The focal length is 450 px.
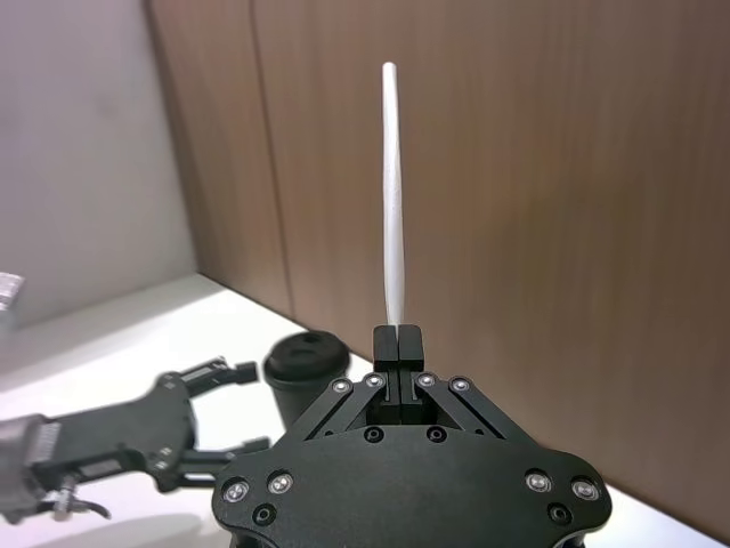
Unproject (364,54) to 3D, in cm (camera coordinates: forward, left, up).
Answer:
(45.2, 0.3, 22.3)

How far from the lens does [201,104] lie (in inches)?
30.17

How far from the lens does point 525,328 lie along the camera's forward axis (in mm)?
403

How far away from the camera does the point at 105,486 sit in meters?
0.436

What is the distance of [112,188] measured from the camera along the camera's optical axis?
88.0 cm

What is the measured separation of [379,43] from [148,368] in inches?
21.20

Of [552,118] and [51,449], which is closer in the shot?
[51,449]

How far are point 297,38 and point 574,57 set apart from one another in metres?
0.334

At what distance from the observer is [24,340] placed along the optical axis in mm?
756

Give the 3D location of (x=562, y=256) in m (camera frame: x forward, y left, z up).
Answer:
(0.359, -0.157, 0.014)

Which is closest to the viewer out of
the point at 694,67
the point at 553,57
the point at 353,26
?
the point at 694,67

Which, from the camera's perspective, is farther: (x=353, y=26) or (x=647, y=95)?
(x=353, y=26)

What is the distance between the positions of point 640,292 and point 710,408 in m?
0.091

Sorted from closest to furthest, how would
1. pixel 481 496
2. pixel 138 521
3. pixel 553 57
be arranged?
pixel 481 496 < pixel 553 57 < pixel 138 521

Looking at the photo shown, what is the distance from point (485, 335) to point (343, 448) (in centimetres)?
34.3

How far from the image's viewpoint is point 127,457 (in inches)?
11.29

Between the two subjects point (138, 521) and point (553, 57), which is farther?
point (138, 521)

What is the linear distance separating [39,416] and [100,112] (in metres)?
0.720

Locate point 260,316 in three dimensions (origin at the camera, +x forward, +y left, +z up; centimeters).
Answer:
(77.4, 18.4, -7.4)

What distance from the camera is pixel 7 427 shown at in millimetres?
285

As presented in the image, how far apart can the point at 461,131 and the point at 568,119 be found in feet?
0.311

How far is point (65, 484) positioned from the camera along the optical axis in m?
0.282

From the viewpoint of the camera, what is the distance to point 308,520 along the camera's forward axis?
0.099m
